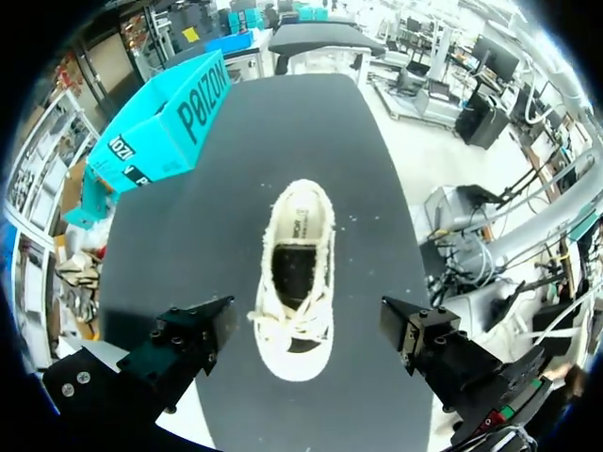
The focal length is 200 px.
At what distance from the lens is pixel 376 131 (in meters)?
0.403

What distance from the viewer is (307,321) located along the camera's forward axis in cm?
18.0

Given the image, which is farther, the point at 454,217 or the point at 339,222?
the point at 454,217

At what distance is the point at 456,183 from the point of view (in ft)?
4.224

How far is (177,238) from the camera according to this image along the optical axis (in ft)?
0.969

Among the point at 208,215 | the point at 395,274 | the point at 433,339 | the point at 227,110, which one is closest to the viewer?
the point at 433,339

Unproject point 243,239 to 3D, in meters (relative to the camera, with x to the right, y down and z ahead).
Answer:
(-0.097, 0.013, 0.296)

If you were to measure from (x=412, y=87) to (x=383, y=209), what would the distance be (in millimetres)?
2175

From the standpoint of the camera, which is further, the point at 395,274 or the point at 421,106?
the point at 421,106

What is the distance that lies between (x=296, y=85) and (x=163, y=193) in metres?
0.480

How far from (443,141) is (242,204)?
203.8 centimetres

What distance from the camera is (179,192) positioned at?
33.3cm

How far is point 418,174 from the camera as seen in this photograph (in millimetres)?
1289

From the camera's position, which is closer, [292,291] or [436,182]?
[292,291]

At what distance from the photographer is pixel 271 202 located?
1.053ft

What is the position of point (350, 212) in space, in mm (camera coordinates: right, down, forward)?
(70, -30, 316)

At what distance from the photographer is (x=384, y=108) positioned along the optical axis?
161.0cm

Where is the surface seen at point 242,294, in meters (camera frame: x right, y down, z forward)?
(-0.091, 0.090, 0.263)

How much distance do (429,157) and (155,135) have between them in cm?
178.0

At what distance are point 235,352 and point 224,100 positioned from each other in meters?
0.623

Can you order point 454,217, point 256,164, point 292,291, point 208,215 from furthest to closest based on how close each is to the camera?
point 454,217, point 256,164, point 208,215, point 292,291

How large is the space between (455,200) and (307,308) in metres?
1.051

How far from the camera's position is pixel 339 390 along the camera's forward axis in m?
0.209
